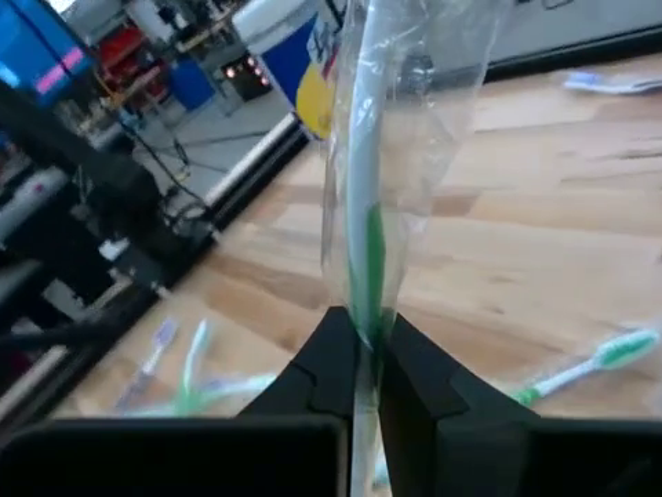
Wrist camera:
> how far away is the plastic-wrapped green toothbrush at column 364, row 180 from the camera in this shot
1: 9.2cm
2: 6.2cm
1: 9.2cm
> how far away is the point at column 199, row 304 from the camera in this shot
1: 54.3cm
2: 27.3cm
1: 54.3cm
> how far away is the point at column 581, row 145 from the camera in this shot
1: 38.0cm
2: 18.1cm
1: 38.0cm
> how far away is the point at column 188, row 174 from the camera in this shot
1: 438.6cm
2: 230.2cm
1: 438.6cm
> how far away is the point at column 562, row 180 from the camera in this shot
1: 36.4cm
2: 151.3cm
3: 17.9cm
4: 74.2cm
1: 36.4cm
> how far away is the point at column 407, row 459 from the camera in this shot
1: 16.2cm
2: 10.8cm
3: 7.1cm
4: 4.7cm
3: 7.1cm
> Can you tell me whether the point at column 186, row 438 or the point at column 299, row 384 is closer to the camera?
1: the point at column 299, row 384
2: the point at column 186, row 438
2: the point at column 186, row 438
